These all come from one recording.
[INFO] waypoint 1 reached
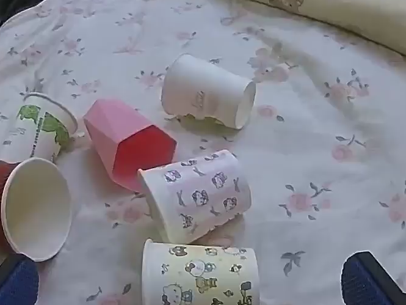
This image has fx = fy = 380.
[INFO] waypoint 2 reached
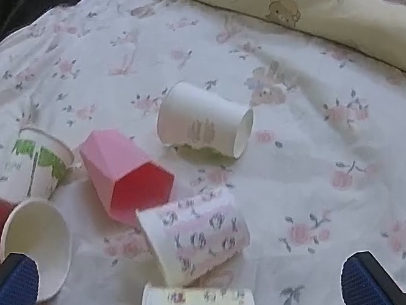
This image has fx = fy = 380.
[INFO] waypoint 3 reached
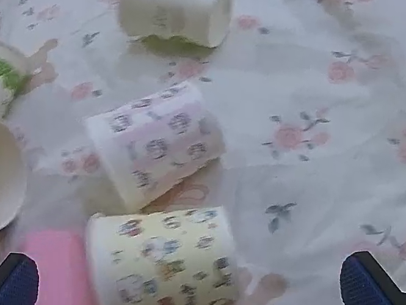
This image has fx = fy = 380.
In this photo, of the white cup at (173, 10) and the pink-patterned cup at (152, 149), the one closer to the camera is the pink-patterned cup.
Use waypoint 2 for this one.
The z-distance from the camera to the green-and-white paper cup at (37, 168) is 35.6 cm.
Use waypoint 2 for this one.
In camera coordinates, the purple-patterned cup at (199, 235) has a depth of 26.3 cm.
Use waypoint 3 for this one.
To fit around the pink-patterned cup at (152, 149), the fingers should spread 7.0 cm.
